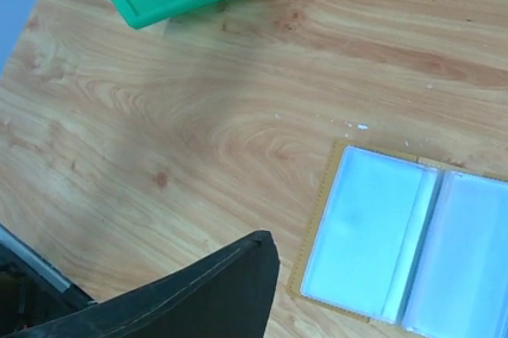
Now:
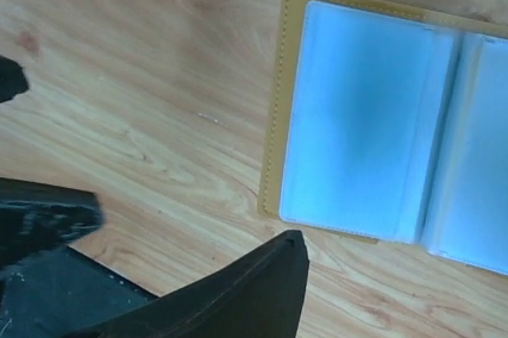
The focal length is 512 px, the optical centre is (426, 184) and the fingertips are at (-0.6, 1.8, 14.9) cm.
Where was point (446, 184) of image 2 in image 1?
[423, 274]
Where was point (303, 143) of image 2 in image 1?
[326, 240]
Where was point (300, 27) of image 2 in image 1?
[338, 162]
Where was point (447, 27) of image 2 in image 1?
[434, 168]
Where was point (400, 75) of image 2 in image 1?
[399, 196]
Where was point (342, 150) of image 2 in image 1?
[352, 246]
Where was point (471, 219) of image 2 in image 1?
[439, 301]
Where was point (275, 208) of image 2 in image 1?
[298, 288]
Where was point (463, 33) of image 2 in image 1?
[443, 171]
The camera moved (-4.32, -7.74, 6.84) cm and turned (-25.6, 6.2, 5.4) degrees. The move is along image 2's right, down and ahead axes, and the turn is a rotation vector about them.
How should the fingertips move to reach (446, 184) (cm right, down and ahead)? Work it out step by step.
Match in image 1: (423, 274)
Lens distortion: small
Corrected for the turn = (423, 274) rotated by (25.6, -6.2, -5.4) degrees = (363, 43)
Disparity in y = 43 - 184 = -141 px
Pixels from centre = 43 - 184 = -141 px
Depth = (focal length * move down - pixels from centre * move ahead) / disparity = (512 * (-7.74) - (-141) * 6.84) / (-141) = (-3962.88 - (-964.44)) / (-141) = -2998.44 / (-141) = 21.3 cm
Right of the camera = (x - centre x) * depth / focal length = (446 - 426) * 21.3 / 512 = 0.8 cm
Down from the camera = (y - centre y) * depth / focal length = (184 - 184) * 21.3 / 512 = 0.0 cm
Offset = (right, down, depth) - fingertips = (0.8, 0.0, 21.3) - (-0.6, 1.8, 14.9) = (1.4, -1.8, 6.4) cm
Between the fingers? no
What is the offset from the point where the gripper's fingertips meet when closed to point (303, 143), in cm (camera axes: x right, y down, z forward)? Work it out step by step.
Match in image 1: (326, 240)
Lens distortion: small
Corrected for the turn = (326, 240) rotated by (25.6, -6.2, -5.4) degrees = (254, 16)
Disparity in y = 16 - 143 = -127 px
Pixels from centre = 16 - 184 = -168 px
Depth = (focal length * move down - pixels from centre * move ahead) / disparity = (512 * (-7.74) - (-168) * 6.84) / (-127) = (-3962.88 - (-1149.12)) / (-127) = -2813.76 / (-127) = 22.2 cm
Right of the camera = (x - centre x) * depth / focal length = (303 - 426) * 22.2 / 512 = -5.3 cm
Down from the camera = (y - centre y) * depth / focal length = (143 - 184) * 22.2 / 512 = -1.8 cm
Offset = (right, down, depth) - fingertips = (-5.3, -1.8, 22.2) - (-0.6, 1.8, 14.9) = (-4.7, -3.6, 7.3) cm
Between the fingers? no
